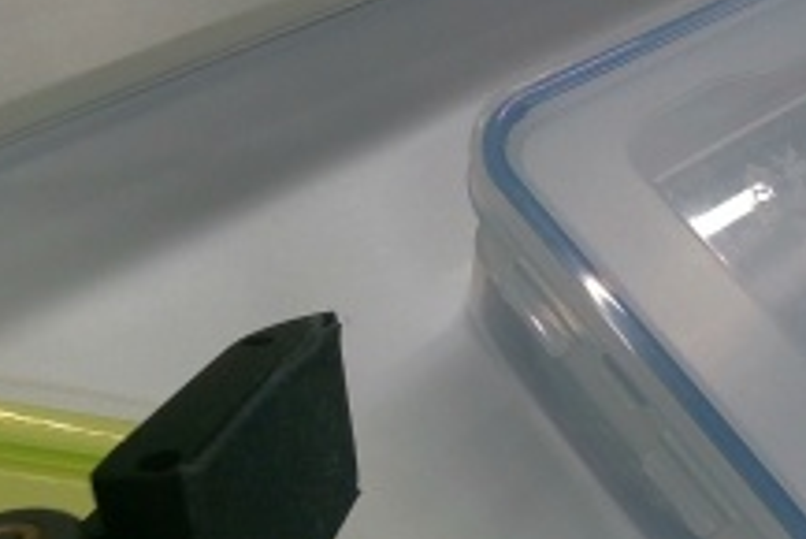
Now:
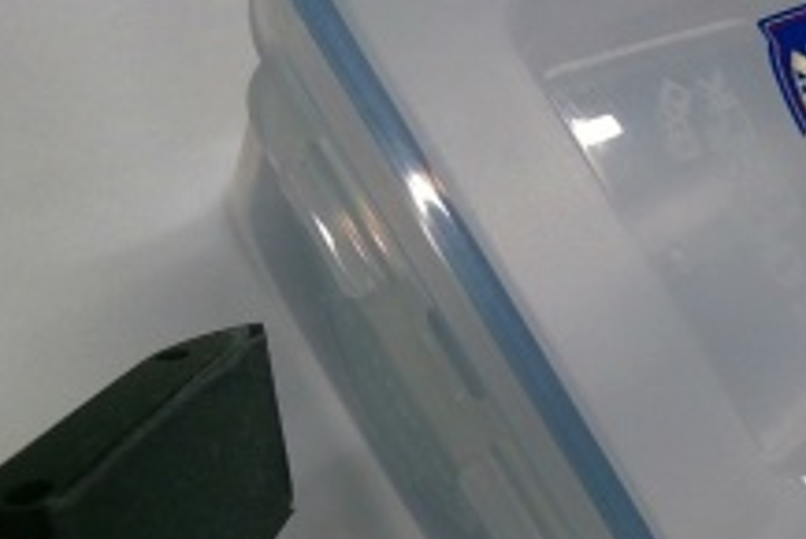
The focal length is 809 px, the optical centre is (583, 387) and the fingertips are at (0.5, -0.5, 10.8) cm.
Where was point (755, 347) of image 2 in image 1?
out of view
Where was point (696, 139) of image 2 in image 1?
[777, 202]
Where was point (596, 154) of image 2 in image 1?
[702, 229]
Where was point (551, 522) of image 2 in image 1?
[707, 483]
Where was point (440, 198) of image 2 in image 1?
[608, 292]
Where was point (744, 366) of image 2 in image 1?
out of view
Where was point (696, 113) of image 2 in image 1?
[775, 183]
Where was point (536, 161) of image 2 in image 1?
[661, 243]
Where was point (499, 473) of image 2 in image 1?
[666, 455]
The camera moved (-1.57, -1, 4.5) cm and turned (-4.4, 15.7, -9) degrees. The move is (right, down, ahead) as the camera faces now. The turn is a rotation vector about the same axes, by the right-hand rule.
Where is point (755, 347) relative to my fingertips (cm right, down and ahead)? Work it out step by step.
Match in image 1: out of view, so can't triangulate
Depth ~ 11.4 cm
Right of the camera = (x - centre x) * depth / focal length = (755 - 583) * 11.4 / 809 = 2.4 cm
Down from the camera = (y - centre y) * depth / focal length = (347 - 387) * 11.4 / 809 = -0.6 cm
From the fingertips = (right, down, depth) - fingertips = (2.4, -0.6, 11.4) - (0.5, -0.5, 10.8) = (1.9, -0.1, 0.6) cm
If I closed now, would that point be between the fingertips? maybe
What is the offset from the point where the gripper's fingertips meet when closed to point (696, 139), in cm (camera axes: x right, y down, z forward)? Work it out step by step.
Match in image 1: (777, 202)
Lens distortion: small
Without the rotation = (777, 202) rotated by (4.4, -15.7, 9) degrees = (585, 158)
Parallax in x = 585 - 696 = -111 px
Pixels from centre = 585 - 583 = 2 px
Depth = (focal length * move right - pixels from centre * move ahead) / parallax = (809 * (-1.57) - 2 * 4.5) / (-111) = (-1270.13 - 9) / (-111) = -1279.13 / (-111) = 11.5 cm
Right of the camera = (x - centre x) * depth / focal length = (696 - 583) * 11.5 / 809 = 1.6 cm
Down from the camera = (y - centre y) * depth / focal length = (139 - 387) * 11.5 / 809 = -3.5 cm
From the fingertips = (right, down, depth) - fingertips = (1.6, -3.5, 11.5) - (0.5, -0.5, 10.8) = (1.1, -3.0, 0.7) cm
If I closed now, would that point be between the fingertips? no
